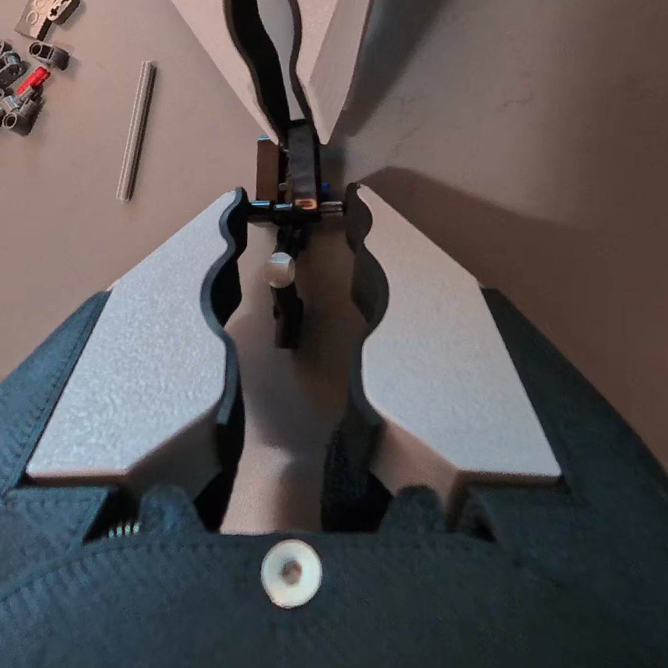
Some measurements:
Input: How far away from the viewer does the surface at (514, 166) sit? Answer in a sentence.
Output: Looking through the camera, the surface at (514, 166) is about 0.138 m away.
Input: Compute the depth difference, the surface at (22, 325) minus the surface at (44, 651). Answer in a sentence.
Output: How much farther the surface at (22, 325) is than the surface at (44, 651) from the camera: 0.134 m.
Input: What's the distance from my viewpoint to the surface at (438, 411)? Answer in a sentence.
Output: The distance from the camera to the surface at (438, 411) is 0.075 m.
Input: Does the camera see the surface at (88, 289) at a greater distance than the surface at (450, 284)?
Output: yep
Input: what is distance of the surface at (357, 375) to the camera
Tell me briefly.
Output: The surface at (357, 375) is at a depth of 0.079 m.
